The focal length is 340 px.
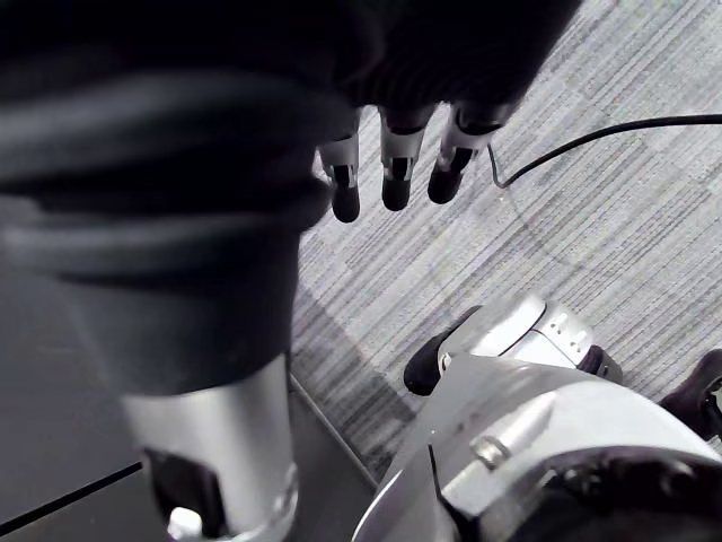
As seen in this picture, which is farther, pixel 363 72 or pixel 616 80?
pixel 616 80

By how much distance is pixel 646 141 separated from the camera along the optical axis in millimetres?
542

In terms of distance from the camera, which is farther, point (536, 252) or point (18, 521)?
point (536, 252)

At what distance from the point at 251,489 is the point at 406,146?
13.4 centimetres

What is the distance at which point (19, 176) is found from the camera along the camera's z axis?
41mm

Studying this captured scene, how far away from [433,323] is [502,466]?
523 mm

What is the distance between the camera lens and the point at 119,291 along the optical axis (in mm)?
48

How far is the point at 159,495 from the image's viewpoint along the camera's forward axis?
0.073 meters

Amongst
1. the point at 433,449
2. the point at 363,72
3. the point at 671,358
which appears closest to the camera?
the point at 363,72

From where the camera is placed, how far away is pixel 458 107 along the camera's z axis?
0.108 m

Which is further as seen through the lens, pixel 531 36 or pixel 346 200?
pixel 346 200

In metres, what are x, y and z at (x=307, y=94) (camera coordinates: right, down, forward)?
(-0.007, -0.028, 0.051)

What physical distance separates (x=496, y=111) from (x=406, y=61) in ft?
0.163

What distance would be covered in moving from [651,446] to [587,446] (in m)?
0.014

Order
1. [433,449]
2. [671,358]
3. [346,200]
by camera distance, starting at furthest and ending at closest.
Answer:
[671,358] > [346,200] > [433,449]

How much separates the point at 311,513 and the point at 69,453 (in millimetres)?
175

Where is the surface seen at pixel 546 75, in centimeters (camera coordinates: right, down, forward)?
(33.3, -36.0, 59.2)

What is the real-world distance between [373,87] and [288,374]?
6.3 centimetres

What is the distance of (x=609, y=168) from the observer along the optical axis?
553 mm

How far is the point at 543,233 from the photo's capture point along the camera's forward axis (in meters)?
0.569

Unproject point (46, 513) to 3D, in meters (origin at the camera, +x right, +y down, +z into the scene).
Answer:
(-0.144, 0.108, 0.157)

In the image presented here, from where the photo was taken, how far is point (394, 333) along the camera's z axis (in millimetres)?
634

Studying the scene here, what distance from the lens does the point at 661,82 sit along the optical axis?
539mm
